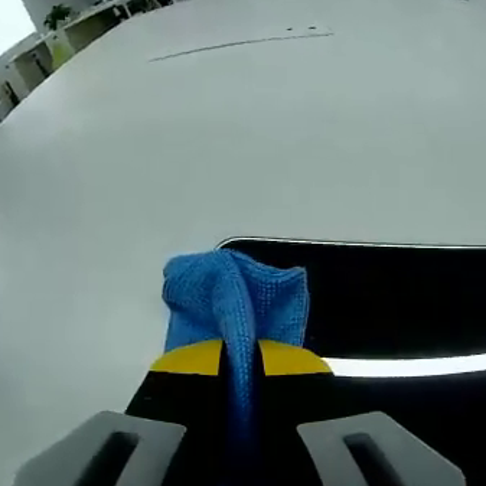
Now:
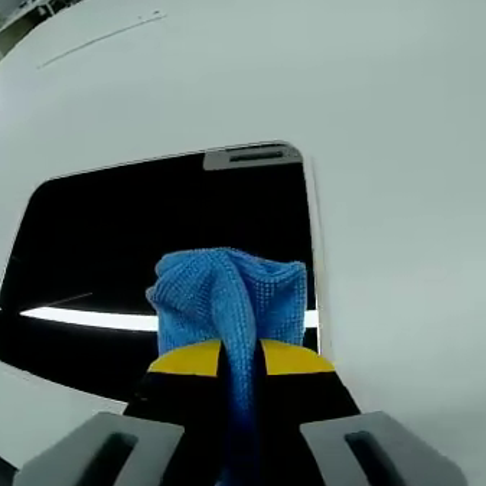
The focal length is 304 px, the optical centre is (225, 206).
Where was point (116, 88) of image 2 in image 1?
[308, 114]
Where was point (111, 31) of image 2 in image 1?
[252, 37]
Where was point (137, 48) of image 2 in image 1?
[311, 66]
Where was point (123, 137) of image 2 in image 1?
[360, 195]
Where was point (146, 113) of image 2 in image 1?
[381, 165]
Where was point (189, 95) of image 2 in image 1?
[431, 155]
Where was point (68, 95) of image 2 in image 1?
[222, 105]
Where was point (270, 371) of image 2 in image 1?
on the gripper
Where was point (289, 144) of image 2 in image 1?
out of view
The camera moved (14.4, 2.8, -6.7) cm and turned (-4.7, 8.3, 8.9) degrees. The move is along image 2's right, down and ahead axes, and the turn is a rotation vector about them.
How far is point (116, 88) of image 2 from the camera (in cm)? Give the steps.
In image 1: (308, 114)
Lens distortion: too large to triangulate
Depth by eye ≈ 30.9 cm
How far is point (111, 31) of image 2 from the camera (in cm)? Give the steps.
In image 1: (252, 37)
Lens distortion: too large to triangulate
Depth by eye ≈ 44.7 cm
